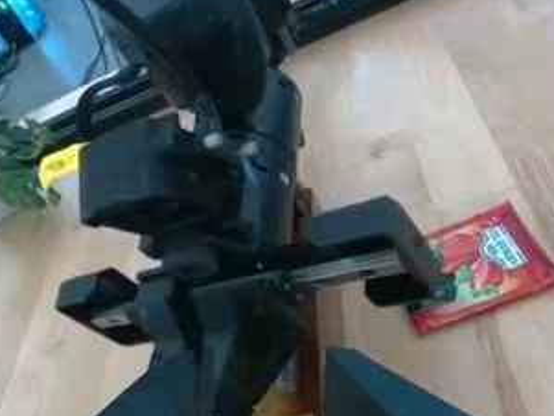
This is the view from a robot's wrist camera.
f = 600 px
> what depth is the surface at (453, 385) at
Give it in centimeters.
29.2 centimeters.
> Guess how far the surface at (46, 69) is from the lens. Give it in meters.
3.583 meters.
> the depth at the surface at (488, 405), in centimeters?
27.7 centimeters.
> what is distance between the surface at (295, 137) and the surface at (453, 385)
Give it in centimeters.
14.5 centimeters.
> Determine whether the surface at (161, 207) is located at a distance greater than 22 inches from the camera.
Nope.
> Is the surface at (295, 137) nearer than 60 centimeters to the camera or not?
Yep.
